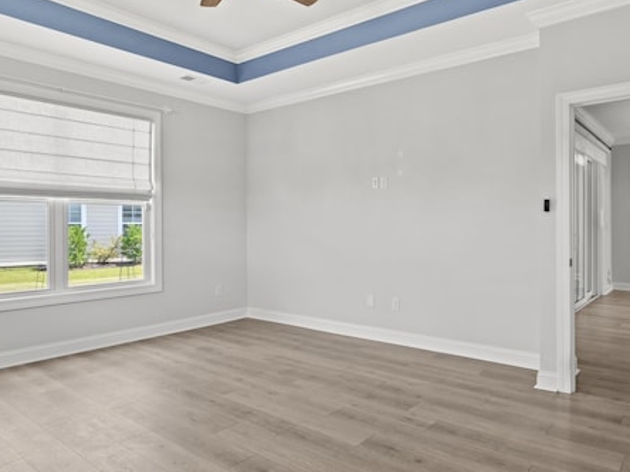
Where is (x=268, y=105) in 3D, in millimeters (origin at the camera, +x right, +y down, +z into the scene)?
(-578, -1673, 5995)

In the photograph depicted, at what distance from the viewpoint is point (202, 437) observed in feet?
9.39

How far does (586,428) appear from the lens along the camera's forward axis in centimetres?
279

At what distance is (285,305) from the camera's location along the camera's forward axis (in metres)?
5.94

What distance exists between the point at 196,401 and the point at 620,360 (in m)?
3.65

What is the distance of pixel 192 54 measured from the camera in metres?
4.85

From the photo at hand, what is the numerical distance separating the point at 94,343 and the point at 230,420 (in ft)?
8.11

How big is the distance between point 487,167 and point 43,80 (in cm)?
418

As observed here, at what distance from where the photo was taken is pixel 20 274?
14.8ft

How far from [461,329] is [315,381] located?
151cm

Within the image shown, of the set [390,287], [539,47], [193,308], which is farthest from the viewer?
[193,308]

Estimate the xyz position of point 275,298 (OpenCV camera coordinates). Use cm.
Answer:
(-48, 79, 605)

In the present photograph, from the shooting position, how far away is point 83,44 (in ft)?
13.8

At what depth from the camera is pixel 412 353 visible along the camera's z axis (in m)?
4.48

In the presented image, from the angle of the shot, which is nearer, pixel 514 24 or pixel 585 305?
pixel 514 24

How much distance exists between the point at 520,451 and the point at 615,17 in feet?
9.63

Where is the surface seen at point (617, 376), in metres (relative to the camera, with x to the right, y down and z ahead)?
(2.46, 1.14, 3.69)

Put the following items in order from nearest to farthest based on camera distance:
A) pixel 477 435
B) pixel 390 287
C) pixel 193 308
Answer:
pixel 477 435, pixel 390 287, pixel 193 308

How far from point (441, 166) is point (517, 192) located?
0.78 m

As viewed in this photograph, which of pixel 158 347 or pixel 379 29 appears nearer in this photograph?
pixel 379 29

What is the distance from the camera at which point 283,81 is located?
17.0 feet

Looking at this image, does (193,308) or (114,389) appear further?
(193,308)

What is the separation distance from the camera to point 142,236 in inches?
213
